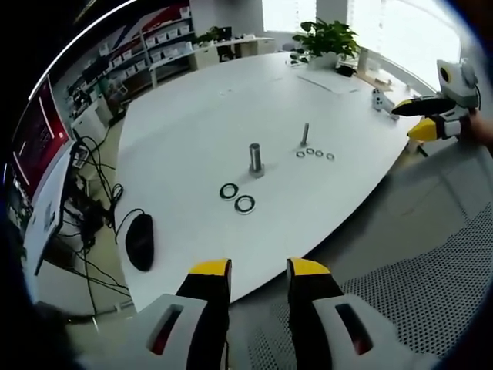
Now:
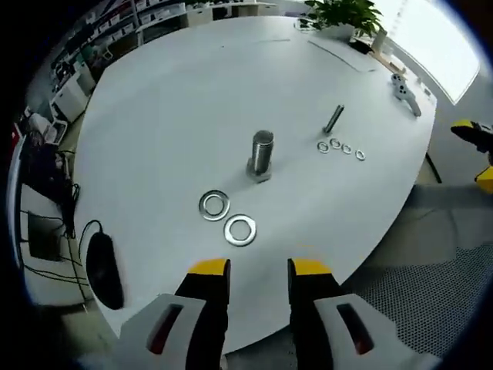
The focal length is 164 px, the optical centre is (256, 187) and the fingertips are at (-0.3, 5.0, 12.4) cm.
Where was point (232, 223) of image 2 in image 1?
[240, 200]
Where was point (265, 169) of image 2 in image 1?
[259, 168]
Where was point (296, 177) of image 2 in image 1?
[282, 173]
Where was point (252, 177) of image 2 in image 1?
[252, 174]
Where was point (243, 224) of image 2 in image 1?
[247, 201]
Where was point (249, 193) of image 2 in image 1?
[252, 184]
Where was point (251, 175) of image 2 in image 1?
[252, 173]
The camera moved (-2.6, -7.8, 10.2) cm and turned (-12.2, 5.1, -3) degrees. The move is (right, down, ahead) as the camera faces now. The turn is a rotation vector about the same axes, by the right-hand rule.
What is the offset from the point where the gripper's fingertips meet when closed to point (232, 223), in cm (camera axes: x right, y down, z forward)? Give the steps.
Match in image 1: (240, 200)
Lens distortion: small
With the camera's turn undone = (240, 200) rotated by (12.2, -5.1, 3) degrees = (225, 164)
Parallax in y = 164 - 223 = -59 px
Pixels from centre = 164 - 187 = -23 px
Depth = (focal length × move down - pixels from centre × move ahead) / parallax = (164 × (-7.8) - (-23) × 10.2) / (-59) = (-1279.2 - (-234.6)) / (-59) = -1044.6 / (-59) = 17.7 cm
Right of the camera = (x - centre x) × depth / focal length = (232 - 256) × 17.7 / 164 = -2.6 cm
Down from the camera = (y - centre y) × depth / focal length = (223 - 187) × 17.7 / 164 = 3.9 cm
Offset = (right, down, depth) - fingertips = (-2.6, 3.9, 17.7) - (-0.3, 5.0, 12.4) = (-2.3, -1.1, 5.3) cm
Between the fingers? no
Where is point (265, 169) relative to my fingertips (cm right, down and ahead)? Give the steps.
Match in image 1: (259, 168)
Lens distortion: small
With the camera's turn undone = (259, 168) rotated by (12.2, -5.1, 3) degrees = (246, 131)
Parallax in y = 131 - 169 = -38 px
Pixels from centre = 131 - 187 = -56 px
Depth = (focal length × move down - pixels from centre × move ahead) / parallax = (164 × (-7.8) - (-56) × 10.2) / (-38) = (-1279.2 - (-571.2)) / (-38) = -708 / (-38) = 18.6 cm
Right of the camera = (x - centre x) × depth / focal length = (265 - 256) × 18.6 / 164 = 1.0 cm
Down from the camera = (y - centre y) × depth / focal length = (169 - 187) × 18.6 / 164 = -2.0 cm
Offset = (right, down, depth) - fingertips = (1.0, -2.0, 18.6) - (-0.3, 5.0, 12.4) = (1.3, -7.0, 6.2) cm
Between the fingers? no
